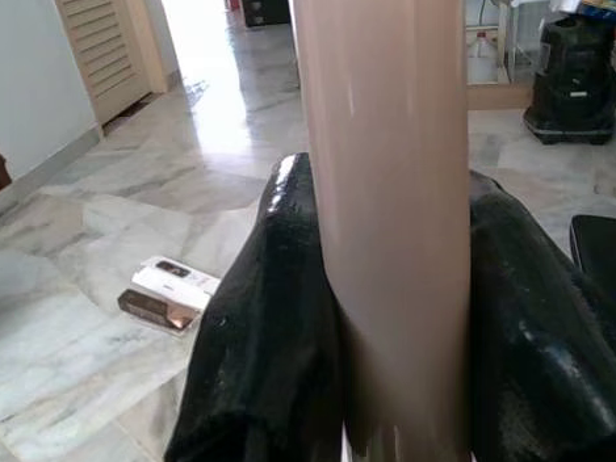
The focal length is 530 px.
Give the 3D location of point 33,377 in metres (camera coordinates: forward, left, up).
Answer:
(1.249, 0.624, -0.332)

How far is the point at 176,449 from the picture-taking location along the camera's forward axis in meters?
0.07

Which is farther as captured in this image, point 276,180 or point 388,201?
point 276,180

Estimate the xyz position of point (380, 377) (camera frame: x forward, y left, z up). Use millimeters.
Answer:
(65, -9, -18)

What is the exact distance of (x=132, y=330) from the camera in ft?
4.36

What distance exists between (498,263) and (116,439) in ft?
3.78

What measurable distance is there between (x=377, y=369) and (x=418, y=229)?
0.02 metres

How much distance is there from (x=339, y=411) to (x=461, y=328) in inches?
0.69

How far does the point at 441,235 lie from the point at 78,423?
4.016 feet

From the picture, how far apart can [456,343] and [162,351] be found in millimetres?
1262

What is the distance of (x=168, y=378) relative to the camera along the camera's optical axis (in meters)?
1.17

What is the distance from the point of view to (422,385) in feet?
0.21

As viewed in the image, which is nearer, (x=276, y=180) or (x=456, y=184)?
(x=456, y=184)

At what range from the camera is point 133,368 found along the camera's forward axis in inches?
47.87

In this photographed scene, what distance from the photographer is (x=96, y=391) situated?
3.861ft

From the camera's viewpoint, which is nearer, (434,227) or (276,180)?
(434,227)

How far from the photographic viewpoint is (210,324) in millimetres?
59

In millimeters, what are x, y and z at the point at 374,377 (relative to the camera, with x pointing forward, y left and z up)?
(65, -8, -18)

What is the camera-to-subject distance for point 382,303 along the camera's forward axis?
0.06 m

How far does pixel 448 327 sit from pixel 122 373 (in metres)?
1.26

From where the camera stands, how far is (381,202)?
5.7cm
